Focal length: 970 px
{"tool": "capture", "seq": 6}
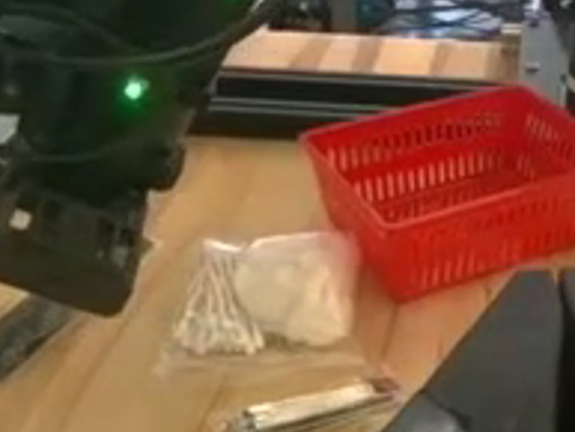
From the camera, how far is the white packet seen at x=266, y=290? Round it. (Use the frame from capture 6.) 0.49 m.
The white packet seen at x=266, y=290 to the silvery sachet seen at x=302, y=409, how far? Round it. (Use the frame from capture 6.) 0.07 m.
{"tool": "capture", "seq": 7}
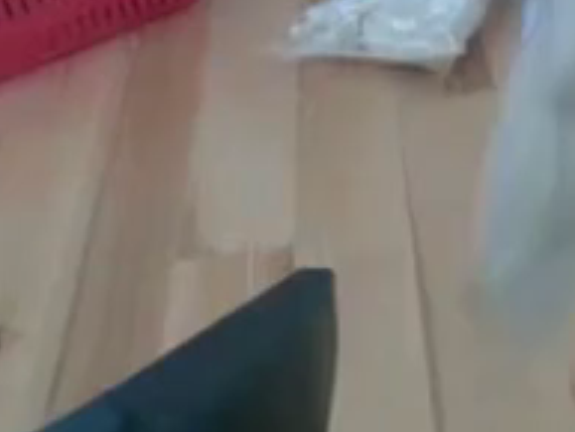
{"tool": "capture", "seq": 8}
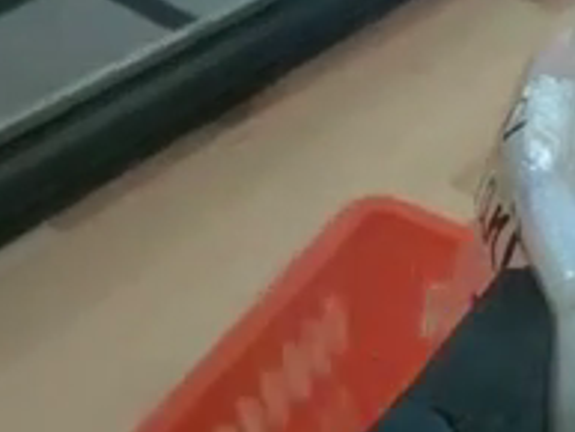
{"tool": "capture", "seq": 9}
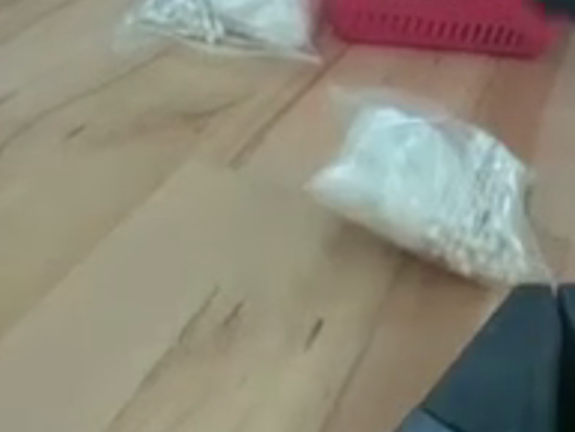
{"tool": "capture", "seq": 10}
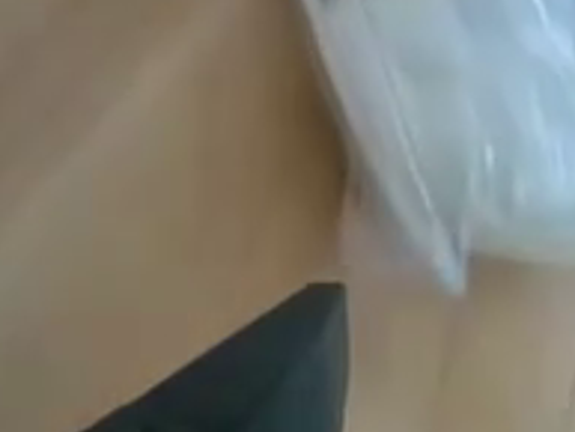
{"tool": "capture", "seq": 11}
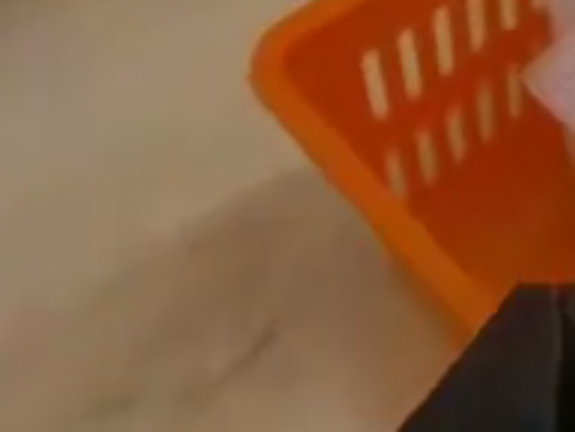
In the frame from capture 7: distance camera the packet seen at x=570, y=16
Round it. 0.14 m.
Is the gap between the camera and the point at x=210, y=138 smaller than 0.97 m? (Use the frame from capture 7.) Yes.
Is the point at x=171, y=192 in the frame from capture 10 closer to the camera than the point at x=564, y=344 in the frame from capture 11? No.
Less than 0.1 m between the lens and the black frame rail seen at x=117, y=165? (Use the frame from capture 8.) No.
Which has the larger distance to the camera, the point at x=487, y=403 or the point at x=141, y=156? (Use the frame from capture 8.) The point at x=141, y=156.
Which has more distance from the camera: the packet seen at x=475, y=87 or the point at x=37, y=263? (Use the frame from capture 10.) The packet seen at x=475, y=87.
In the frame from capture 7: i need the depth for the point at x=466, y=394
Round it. 0.30 m.
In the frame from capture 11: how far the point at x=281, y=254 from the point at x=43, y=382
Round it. 0.05 m.
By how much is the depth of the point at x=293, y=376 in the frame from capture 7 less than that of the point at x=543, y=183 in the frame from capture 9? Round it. 0.34 m.
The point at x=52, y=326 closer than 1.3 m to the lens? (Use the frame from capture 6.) Yes.
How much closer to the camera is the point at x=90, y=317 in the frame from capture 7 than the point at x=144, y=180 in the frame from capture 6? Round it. 0.06 m.
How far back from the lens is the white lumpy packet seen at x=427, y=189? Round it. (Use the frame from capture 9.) 0.36 m.
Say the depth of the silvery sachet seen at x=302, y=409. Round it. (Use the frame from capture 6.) 0.44 m.
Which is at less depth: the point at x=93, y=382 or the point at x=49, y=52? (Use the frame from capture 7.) The point at x=93, y=382.
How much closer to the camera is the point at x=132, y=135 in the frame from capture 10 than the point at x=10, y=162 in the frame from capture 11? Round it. 0.07 m.
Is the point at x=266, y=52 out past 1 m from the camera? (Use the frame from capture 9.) No.
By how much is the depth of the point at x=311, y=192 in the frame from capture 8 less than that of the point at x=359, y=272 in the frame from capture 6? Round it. 0.24 m.
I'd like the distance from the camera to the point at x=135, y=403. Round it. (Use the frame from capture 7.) 0.08 m.
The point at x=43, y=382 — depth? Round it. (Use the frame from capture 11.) 0.18 m.
